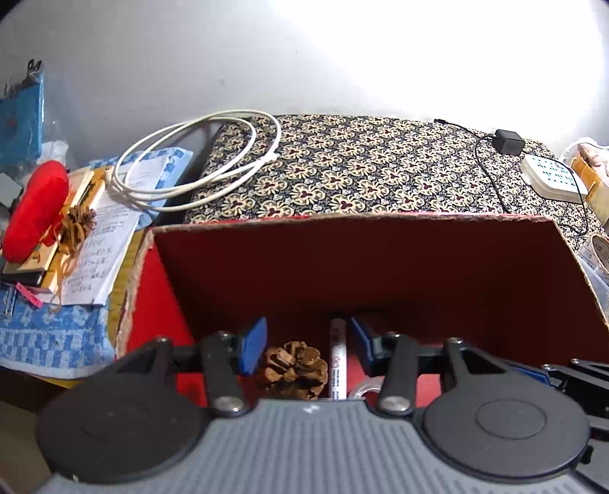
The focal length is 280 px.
Work out how far the red box seen at [342, 266] is from the camera's viewpoint. (Unit: m) Leave out the unit.
0.190
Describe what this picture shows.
A black and grey gripper with blue-tipped fingers faces an open red box containing a pine cone and a white marker-like stick, with a patterned cloth, a coiled white cable, papers and a white power strip behind it.
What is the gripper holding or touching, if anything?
Nothing that can be seen
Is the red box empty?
No, there are a few things inside it, including a pine cone.
